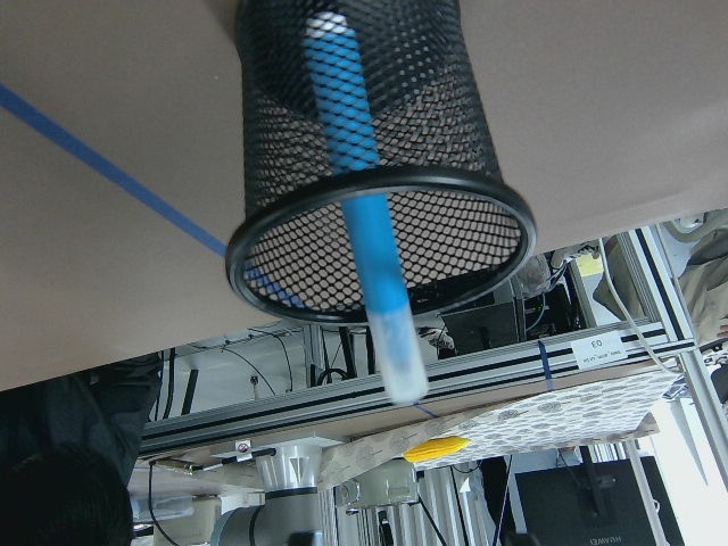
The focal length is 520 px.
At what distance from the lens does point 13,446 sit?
0.788 meters

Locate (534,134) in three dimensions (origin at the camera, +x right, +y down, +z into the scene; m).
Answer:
(0.085, -0.068, 0.262)

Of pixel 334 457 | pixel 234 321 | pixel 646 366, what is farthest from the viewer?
pixel 334 457

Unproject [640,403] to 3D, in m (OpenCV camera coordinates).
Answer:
(0.679, 0.325, 1.286)

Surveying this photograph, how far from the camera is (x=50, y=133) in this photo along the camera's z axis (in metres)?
0.221

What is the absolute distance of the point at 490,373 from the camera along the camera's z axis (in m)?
0.945

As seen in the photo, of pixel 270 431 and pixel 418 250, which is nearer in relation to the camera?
pixel 418 250

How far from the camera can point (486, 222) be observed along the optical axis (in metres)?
0.169

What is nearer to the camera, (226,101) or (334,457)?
(226,101)

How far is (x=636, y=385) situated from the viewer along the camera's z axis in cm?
105.1

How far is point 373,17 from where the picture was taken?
0.147 metres

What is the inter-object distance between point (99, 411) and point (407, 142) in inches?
35.49

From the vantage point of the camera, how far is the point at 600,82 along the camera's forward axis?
234 mm

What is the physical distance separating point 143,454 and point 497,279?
1.148 meters

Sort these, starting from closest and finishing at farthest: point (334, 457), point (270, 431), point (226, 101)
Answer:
point (226, 101) → point (270, 431) → point (334, 457)

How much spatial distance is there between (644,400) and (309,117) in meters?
1.357

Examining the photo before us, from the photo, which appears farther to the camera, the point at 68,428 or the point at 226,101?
the point at 68,428

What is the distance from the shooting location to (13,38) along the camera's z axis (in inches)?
7.03

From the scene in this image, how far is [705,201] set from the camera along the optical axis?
0.344m

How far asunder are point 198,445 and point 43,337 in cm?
74.4

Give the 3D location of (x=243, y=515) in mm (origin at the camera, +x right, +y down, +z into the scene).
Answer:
(-265, 540, 1155)

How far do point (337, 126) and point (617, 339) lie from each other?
891mm

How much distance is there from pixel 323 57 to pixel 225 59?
0.071m
